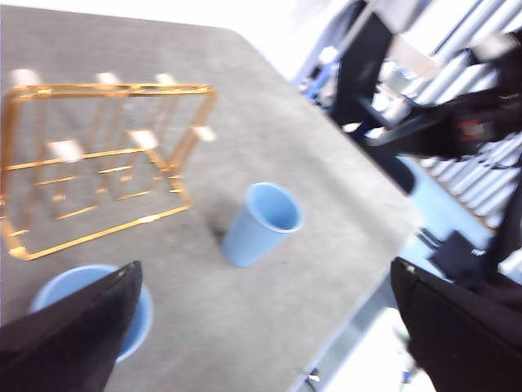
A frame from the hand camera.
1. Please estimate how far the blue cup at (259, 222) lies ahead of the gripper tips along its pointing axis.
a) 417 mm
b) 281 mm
b
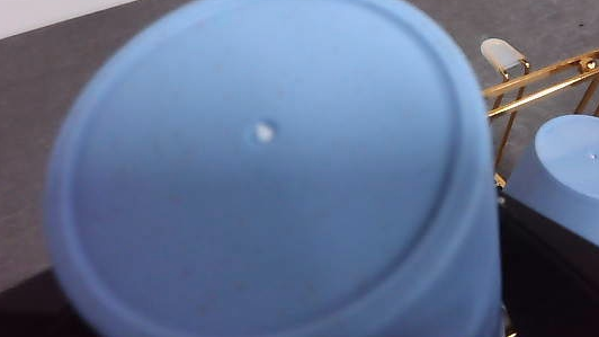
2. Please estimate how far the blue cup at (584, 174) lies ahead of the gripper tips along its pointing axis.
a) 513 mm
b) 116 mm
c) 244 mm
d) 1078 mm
b
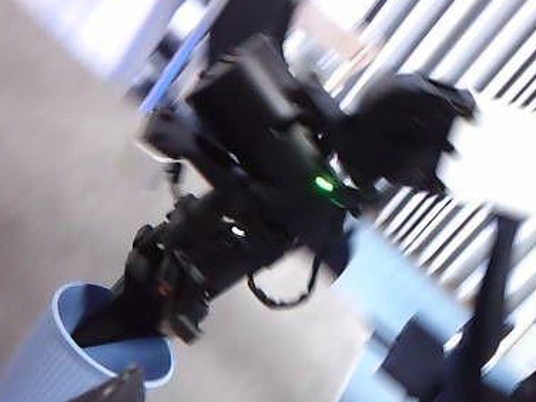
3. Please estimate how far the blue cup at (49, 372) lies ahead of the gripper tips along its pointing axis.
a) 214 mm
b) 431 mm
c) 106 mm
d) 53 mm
a
